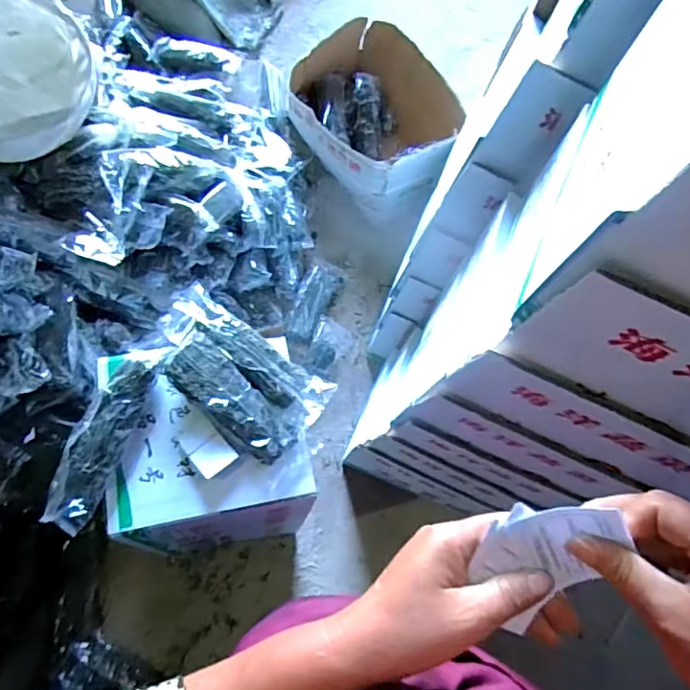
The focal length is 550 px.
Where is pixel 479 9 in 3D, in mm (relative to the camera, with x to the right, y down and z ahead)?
(497, -1243, 2046)

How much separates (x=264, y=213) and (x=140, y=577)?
908 mm

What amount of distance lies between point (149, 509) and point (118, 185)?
0.601m

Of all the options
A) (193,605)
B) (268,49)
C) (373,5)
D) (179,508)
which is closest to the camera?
(179,508)

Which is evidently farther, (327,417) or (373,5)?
(373,5)

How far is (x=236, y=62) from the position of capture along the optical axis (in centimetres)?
169.3

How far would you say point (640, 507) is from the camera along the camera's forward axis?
298mm

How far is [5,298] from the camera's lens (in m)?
0.905

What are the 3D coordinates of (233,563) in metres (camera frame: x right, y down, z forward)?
(-0.256, 0.501, 1.263)

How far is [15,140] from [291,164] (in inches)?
34.50

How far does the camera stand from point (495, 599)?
300 mm

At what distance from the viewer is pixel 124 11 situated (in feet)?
5.617

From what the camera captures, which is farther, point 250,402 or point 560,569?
point 250,402

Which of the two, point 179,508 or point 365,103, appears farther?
point 365,103

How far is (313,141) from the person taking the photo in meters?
1.510

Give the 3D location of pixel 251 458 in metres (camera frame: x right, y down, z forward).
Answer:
(-0.137, 0.166, 0.804)

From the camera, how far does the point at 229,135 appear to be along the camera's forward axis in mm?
1475

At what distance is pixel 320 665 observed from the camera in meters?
0.290

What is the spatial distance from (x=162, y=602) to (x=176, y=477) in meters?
0.565

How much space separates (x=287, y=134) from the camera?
1.711 metres

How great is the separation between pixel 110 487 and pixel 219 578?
572 mm

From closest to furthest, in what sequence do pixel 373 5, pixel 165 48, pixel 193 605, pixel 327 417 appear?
pixel 193 605
pixel 327 417
pixel 165 48
pixel 373 5

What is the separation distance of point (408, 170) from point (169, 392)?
896 mm
